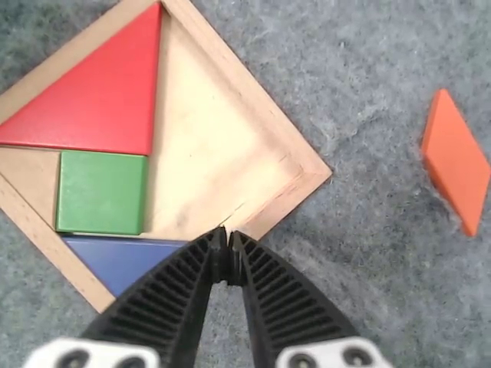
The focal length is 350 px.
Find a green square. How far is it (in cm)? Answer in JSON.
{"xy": [102, 191], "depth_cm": 15.6}
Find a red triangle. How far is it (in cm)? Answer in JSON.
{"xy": [100, 100], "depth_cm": 15.8}
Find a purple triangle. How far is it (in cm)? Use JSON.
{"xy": [130, 261], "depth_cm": 15.9}
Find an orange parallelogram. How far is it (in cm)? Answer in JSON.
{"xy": [455, 169], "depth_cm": 17.5}
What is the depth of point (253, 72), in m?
0.172
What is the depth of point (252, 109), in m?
0.170
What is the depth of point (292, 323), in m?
0.087
